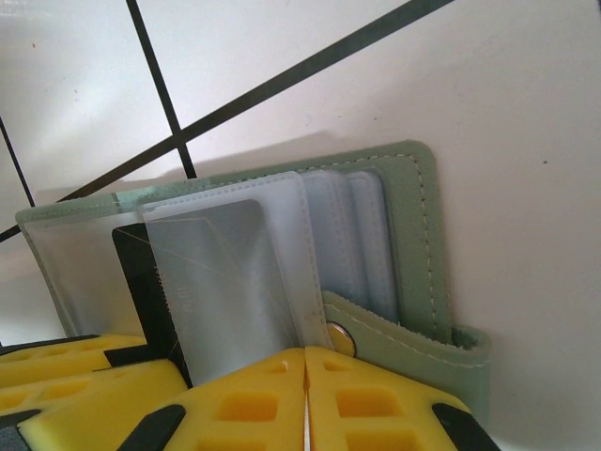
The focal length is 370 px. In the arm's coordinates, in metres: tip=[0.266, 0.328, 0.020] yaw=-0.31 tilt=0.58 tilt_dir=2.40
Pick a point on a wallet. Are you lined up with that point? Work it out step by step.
Wallet: at (80, 239)
Where the gripper would land: (324, 350)
Gap right in the picture ≈ -0.090 m
Gap up in the picture ≈ 0.024 m
Picture right, in the arm's axes = (cos(yaw), sin(yaw)) = (cos(-0.31), sin(-0.31)) = (0.952, -0.305)
Picture up, in the arm's axes = (-sin(yaw), cos(yaw)) = (0.305, 0.952)
Move = gap right · picture right + gap up · picture up = -0.090 · (0.952, -0.305) + 0.024 · (0.305, 0.952) = (-0.078, 0.050) m
Target = tip + move = (0.266, 0.328) + (-0.078, 0.050) = (0.188, 0.378) m
Distance to move = √((-0.078)² + 0.050²) = 0.093 m
Lined up (within 0.02 m)? 0.093 ≥ 0.02, so no
